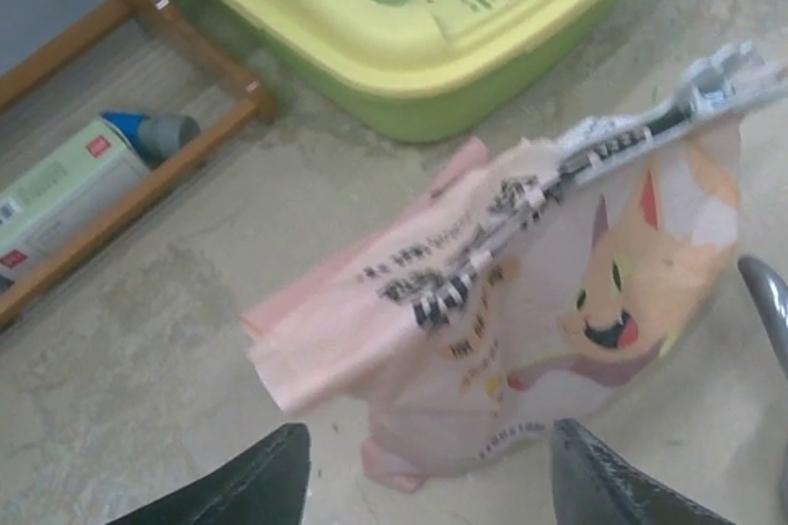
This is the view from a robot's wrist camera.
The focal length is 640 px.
Operator: Please estimate the fingertips' distance from the bag near column 550, row 266.
A) 7 inches
B) 5 inches
C) 10 inches
Robot: B)
Operator: I need to know which of the small box near column 25, row 224 and the litter box near column 420, row 28 is closer to the gripper fingertips.
A) the small box
B) the litter box
Robot: B)
